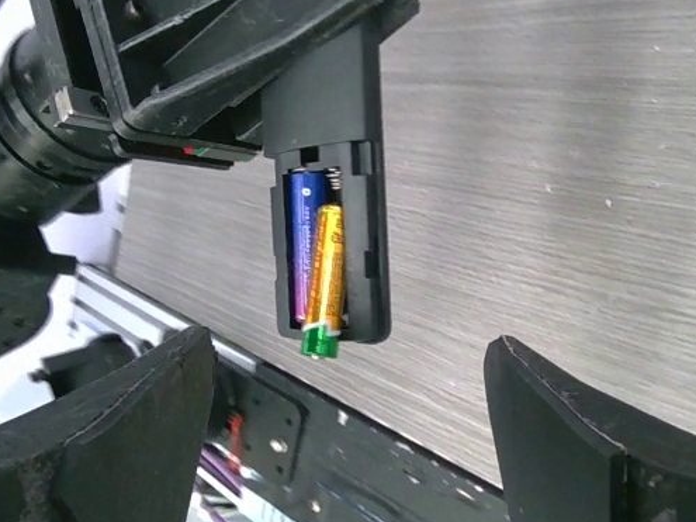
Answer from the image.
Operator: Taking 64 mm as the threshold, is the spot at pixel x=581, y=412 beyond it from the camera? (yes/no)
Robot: yes
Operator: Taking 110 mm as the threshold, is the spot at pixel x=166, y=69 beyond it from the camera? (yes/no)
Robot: yes
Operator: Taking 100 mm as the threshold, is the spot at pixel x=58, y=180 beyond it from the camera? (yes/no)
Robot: yes
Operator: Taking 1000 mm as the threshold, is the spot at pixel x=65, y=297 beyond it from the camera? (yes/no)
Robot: no
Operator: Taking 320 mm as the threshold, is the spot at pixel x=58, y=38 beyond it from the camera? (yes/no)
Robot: no
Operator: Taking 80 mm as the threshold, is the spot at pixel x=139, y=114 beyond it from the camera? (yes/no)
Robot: yes
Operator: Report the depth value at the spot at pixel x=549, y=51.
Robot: 337 mm
